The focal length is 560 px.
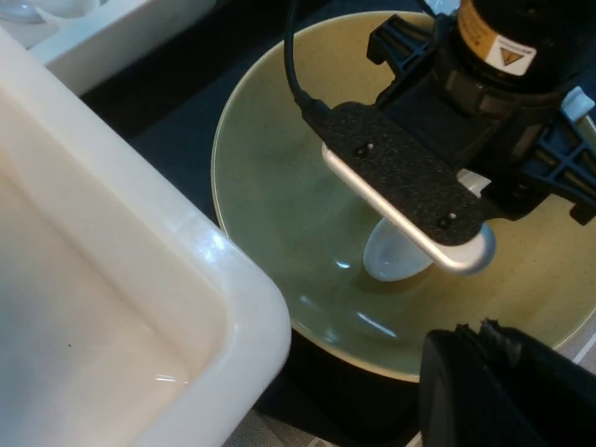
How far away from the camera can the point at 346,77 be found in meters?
0.361

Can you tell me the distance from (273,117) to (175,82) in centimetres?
11.0

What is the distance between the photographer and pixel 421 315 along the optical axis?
1.135 feet

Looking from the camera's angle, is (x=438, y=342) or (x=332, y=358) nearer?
(x=438, y=342)

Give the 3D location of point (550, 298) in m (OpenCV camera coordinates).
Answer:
(0.135, 0.041, 0.312)

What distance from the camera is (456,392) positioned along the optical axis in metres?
0.096

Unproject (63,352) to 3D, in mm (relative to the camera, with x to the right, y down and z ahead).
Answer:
(-140, 77, 326)

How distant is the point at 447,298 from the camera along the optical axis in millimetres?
349

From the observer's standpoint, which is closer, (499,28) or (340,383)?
(499,28)

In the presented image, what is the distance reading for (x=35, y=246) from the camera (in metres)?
0.348

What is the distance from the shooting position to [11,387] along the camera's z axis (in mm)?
315

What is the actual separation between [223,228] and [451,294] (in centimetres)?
15.4

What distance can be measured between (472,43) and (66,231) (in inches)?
9.73

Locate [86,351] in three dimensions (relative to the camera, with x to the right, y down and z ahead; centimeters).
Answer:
(-12.6, 7.7, 32.8)

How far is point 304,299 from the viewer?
0.326m

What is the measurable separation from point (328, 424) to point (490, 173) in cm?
16.4

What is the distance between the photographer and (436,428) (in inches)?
4.32

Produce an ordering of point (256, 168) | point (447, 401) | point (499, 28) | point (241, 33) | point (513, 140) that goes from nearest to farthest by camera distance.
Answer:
point (447, 401) → point (499, 28) → point (513, 140) → point (256, 168) → point (241, 33)

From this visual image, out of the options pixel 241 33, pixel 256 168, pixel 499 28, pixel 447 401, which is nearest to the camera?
pixel 447 401

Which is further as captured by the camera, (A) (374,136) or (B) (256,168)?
(B) (256,168)

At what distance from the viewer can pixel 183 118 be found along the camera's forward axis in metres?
0.398

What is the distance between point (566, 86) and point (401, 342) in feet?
0.529

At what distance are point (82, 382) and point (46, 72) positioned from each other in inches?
7.08
